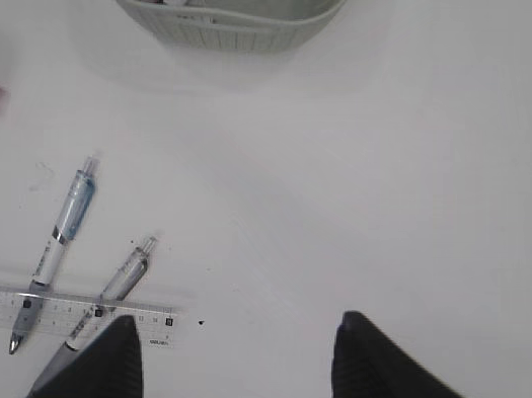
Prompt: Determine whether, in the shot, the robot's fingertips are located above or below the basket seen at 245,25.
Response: below

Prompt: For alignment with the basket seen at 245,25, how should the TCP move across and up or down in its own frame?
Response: right by 1.0 centimeters, then up by 5.9 centimeters

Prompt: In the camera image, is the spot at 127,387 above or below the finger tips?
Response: below

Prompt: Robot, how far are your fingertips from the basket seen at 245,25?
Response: 20.6 centimeters

